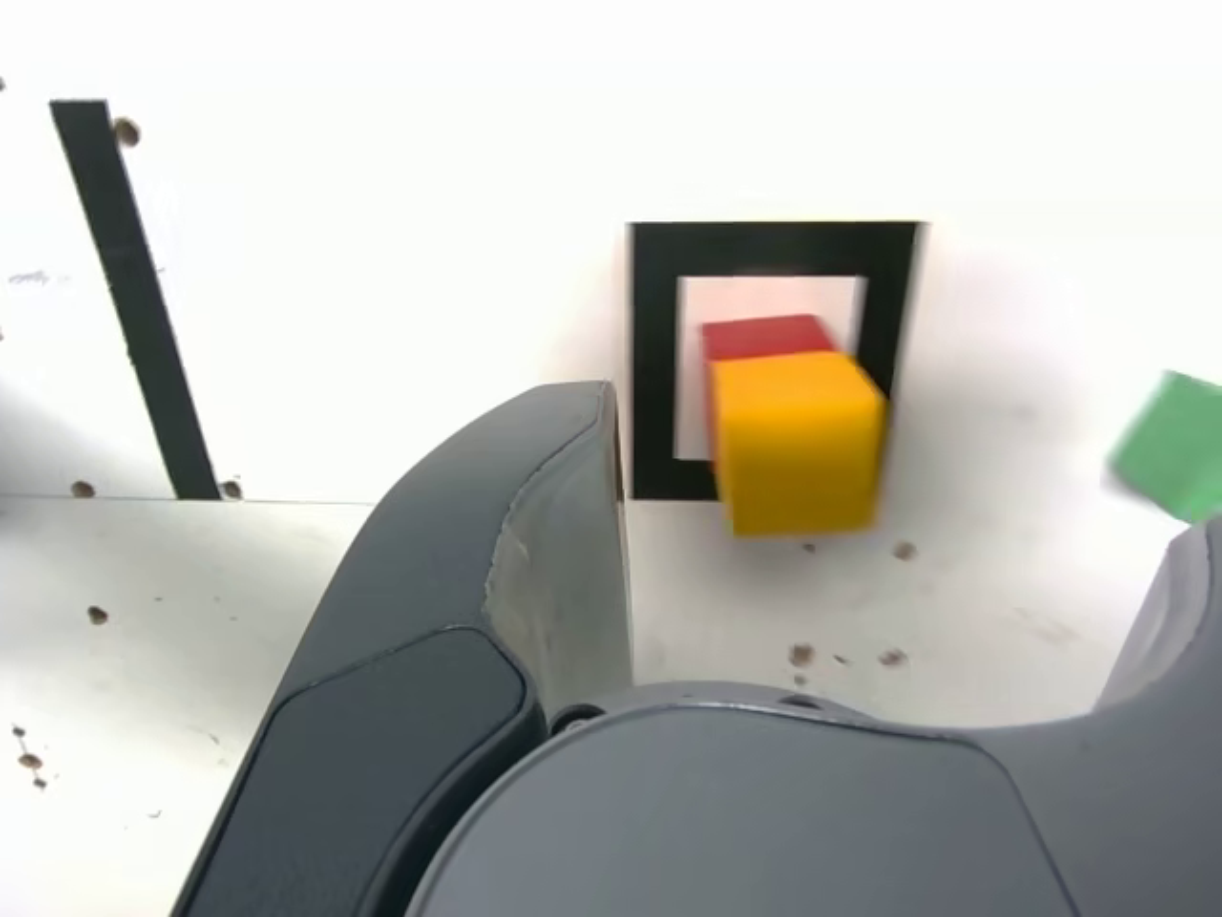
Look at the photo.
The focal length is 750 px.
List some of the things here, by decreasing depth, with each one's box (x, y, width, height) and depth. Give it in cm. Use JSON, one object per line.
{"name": "green cube", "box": [1111, 373, 111, 149], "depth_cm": 25.1}
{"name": "red cube", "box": [701, 315, 137, 147], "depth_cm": 24.5}
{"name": "yellow cube", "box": [712, 352, 174, 185], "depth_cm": 19.4}

